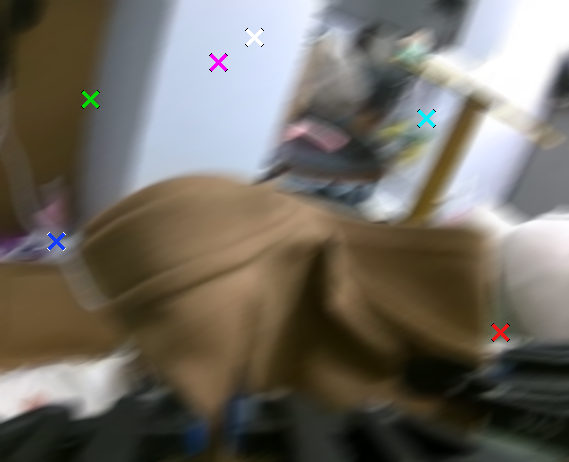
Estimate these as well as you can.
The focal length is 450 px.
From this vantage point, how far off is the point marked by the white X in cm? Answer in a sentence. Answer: The z-distance from the camera to the point marked by the white X is 60.2 cm.
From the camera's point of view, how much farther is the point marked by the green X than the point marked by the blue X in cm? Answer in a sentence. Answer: The front-to-back separation from the point marked by the blue X back to the point marked by the green X is 13.8 cm.
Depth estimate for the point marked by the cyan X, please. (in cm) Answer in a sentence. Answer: The point marked by the cyan X lies at roughly 206.8 cm from the camera.
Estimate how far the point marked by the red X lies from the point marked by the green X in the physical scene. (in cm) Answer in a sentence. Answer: The point marked by the green X and the point marked by the red X are 86.4 cm apart.
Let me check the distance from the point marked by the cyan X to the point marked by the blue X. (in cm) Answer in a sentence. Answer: The 3D distance between the point marked by the cyan X and the point marked by the blue X comes to 186.0 cm.
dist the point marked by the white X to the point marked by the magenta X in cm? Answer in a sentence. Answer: The point marked by the magenta X lies at a distance from the point marked by the white X of about 6.7 cm.
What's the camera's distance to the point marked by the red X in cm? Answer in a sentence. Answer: The distance from the camera to the point marked by the red X comes out to 53.8 cm.
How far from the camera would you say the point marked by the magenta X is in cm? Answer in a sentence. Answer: Measured from the camera, the point marked by the magenta X is 59.7 cm away.
